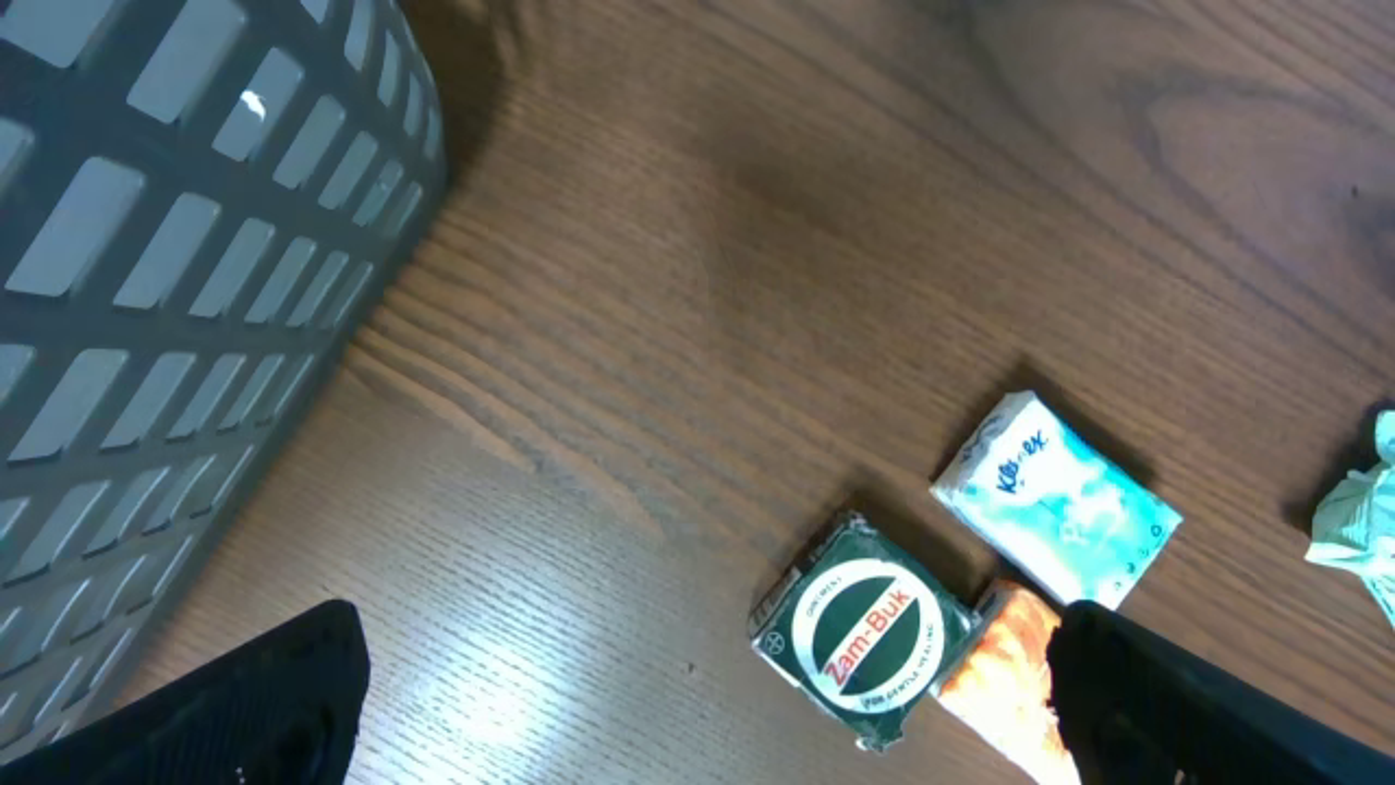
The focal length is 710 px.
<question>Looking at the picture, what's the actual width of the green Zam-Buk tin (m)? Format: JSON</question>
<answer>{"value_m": 0.066}</answer>
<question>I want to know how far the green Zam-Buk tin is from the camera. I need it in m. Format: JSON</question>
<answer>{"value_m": 0.261}</answer>
